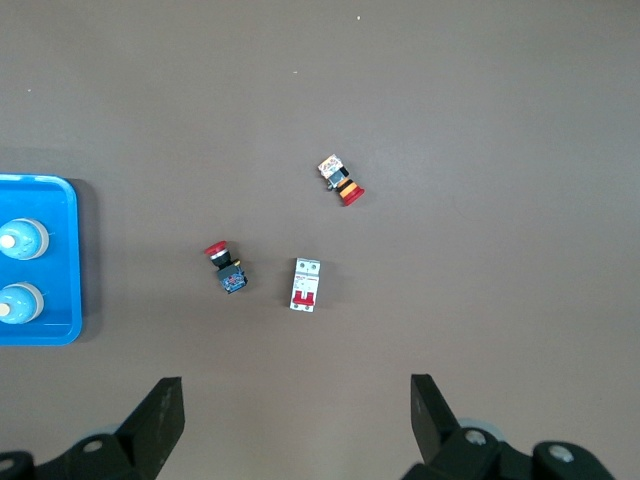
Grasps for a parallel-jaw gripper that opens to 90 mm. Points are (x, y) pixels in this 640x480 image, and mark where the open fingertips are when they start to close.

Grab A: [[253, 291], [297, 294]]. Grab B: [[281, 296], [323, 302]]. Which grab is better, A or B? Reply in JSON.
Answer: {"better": "B", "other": "finger_hits_object"}

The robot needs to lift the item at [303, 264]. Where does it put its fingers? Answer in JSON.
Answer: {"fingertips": [[287, 281], [322, 287]]}

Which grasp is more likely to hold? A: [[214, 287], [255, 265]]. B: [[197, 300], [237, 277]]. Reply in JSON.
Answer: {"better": "A", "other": "finger_hits_object"}

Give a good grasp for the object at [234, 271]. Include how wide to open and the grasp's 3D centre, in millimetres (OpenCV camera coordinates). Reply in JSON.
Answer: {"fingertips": [[213, 273], [246, 257]], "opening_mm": 58, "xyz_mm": [-147, 37, 614]}

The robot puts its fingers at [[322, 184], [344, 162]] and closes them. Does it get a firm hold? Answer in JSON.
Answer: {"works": true}

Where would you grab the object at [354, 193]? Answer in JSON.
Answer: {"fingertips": [[326, 192], [352, 169]]}

